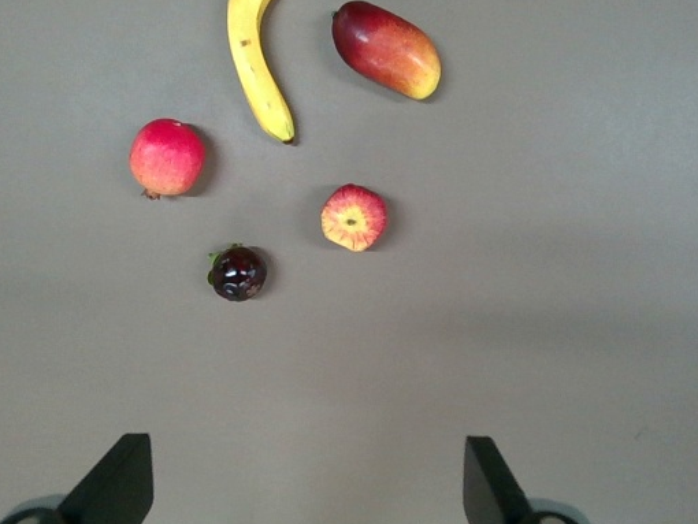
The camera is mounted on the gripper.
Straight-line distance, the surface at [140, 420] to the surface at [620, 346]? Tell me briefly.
The distance is about 58.3 cm.
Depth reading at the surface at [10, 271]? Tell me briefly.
Depth: 63.4 cm.
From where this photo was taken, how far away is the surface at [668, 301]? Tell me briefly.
Depth: 58.8 cm.
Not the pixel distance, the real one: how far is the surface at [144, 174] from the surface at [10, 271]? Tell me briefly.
Straight line: 24.6 cm.
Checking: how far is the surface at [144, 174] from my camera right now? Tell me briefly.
The depth is 53.9 cm.
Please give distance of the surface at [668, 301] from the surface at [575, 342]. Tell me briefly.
Approximately 10.9 cm.
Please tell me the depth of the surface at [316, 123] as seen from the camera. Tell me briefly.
About 58.0 cm from the camera.
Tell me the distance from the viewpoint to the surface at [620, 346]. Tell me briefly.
Looks like 60.1 cm.
